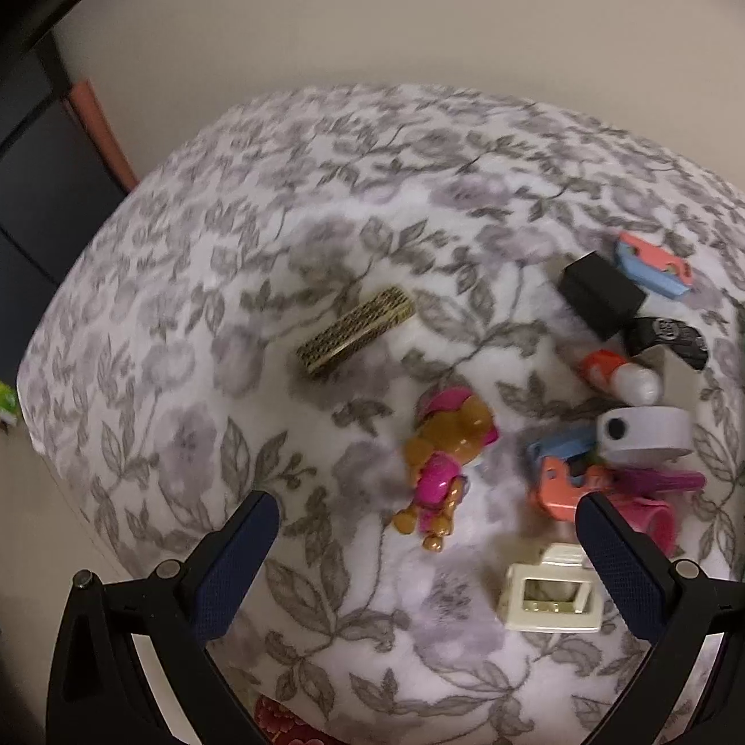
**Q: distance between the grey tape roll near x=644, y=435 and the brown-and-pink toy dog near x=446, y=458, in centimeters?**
9.3 cm

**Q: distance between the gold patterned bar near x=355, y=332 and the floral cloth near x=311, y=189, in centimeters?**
19.7 cm

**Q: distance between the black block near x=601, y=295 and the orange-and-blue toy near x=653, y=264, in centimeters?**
7.8 cm

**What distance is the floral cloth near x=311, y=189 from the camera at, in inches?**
11.7 in

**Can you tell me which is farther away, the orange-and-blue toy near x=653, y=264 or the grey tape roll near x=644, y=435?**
the orange-and-blue toy

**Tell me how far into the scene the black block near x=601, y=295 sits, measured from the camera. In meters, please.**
0.199 m

